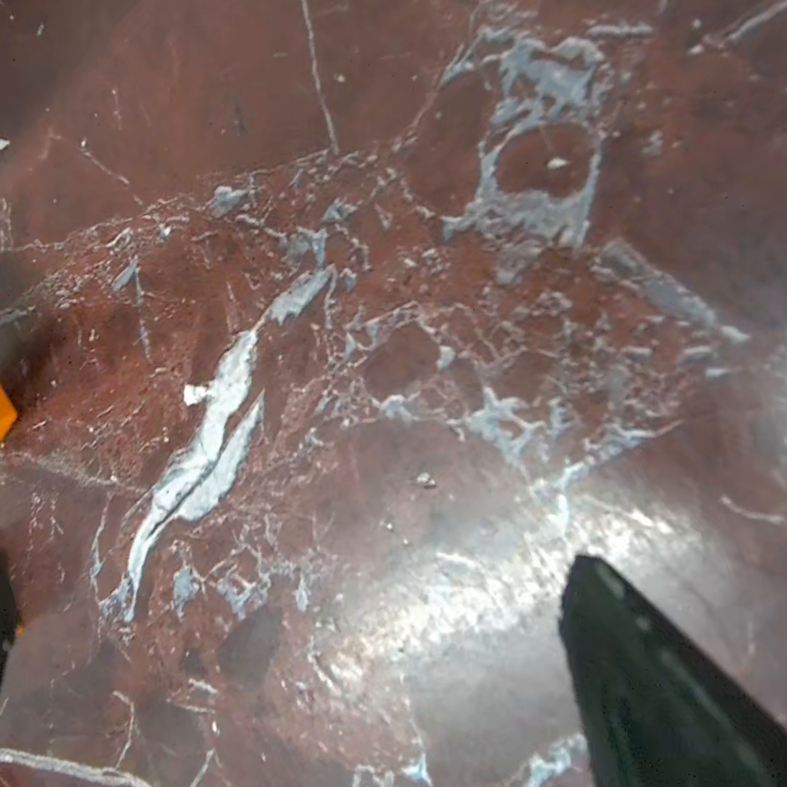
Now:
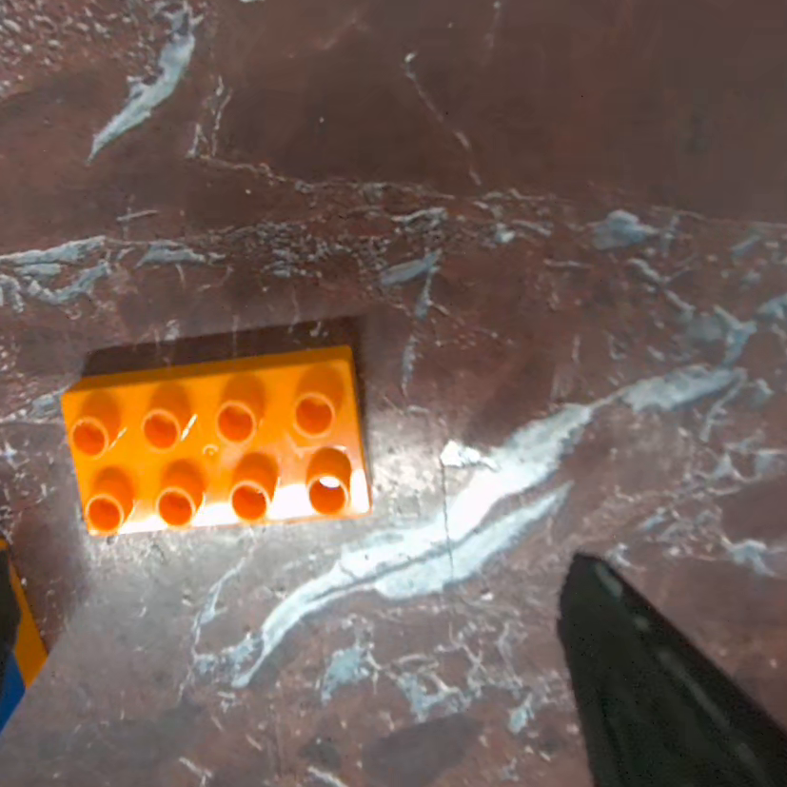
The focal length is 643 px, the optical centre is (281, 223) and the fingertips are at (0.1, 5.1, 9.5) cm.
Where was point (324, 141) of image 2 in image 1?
[59, 213]
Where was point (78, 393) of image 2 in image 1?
out of view
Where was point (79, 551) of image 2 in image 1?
[19, 541]
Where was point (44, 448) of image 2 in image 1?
out of view
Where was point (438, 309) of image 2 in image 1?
[148, 295]
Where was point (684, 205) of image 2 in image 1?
[252, 167]
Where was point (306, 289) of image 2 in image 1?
[79, 311]
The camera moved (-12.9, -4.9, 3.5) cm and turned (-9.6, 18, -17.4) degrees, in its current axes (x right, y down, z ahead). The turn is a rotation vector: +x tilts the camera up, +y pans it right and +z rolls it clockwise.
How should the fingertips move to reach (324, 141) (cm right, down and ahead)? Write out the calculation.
Same point in image 1: (59, 213)
Lens distortion: small
Corrected for the turn = (59, 213) rotated by (9.6, -18, 17.4) degrees = (-177, -23)
Disparity in x = -177 − 324 = -501 px
Pixels from centre = -177 − 281 = -458 px
Depth = (focal length × move right − pixels from centre × move ahead) / disparity = (643 × (-12.9) − (-458) × 3.5) / (-501) = (-8294.7 − (-1603)) / (-501) = -6691.7 / (-501) = 13.4 cm
Right of the camera = (x − centre x) × depth / focal length = (324 − 281) × 13.4 / 643 = 0.9 cm
Down from the camera = (y − centre y) × depth / focal length = (141 − 223) × 13.4 / 643 = -1.7 cm
From the fingertips = (right, down, depth) − fingertips = (0.9, -1.7, 13.4) − (0.1, 5.1, 9.5) = (0.8, -6.8, 3.9) cm
Would closing now pinch that exact spot? no
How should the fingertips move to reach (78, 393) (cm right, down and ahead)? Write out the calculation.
Same point in image 1: out of view, so can't triangulate
Depth by eye ≈ 14.1 cm
Right of the camera ≈ -4.5 cm
Down from the camera ≈ 3.5 cm
From the fingertips = (right, down, depth) − fingertips = (-4.5, 3.5, 14.1) − (0.1, 5.1, 9.5) = (-4.6, -1.6, 4.6) cm
Would closing now pinch that exact spot? no
